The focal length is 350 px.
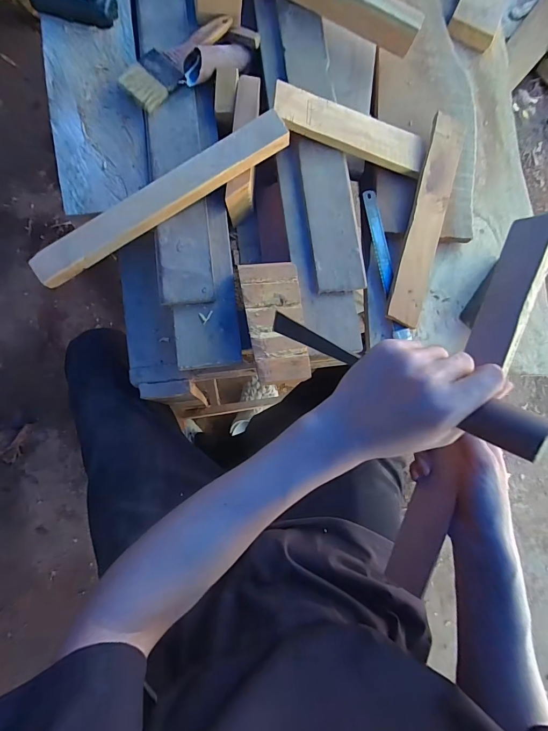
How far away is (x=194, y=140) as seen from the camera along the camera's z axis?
1.549 ft

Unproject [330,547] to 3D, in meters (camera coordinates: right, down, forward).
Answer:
(0.069, 0.222, 0.432)

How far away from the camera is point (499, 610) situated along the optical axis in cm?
32.6

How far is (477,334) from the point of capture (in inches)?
15.40

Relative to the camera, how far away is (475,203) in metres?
0.560

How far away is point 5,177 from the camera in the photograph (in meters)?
1.100

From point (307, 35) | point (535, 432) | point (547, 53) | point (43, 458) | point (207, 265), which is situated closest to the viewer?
point (535, 432)

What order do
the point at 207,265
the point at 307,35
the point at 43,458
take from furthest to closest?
the point at 43,458, the point at 307,35, the point at 207,265

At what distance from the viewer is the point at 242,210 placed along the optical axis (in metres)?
0.488

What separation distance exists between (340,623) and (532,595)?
116.5 centimetres

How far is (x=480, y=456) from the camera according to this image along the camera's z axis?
0.331 meters

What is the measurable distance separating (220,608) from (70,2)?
0.766 m

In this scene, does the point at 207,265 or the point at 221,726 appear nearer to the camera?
the point at 221,726

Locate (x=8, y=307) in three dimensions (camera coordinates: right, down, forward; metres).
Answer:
(-0.800, -0.175, 1.067)

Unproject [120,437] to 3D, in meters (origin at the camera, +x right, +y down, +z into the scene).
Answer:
(-0.212, 0.099, 0.487)

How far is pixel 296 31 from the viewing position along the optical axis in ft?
1.673

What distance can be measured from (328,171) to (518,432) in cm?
40.4

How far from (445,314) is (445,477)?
0.269m

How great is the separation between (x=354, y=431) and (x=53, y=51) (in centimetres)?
62.2

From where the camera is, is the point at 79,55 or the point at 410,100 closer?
the point at 79,55

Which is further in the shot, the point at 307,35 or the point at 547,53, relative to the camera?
the point at 547,53

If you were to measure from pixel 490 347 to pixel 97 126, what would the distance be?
0.552m

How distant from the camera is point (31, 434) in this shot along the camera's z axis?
101.9 centimetres
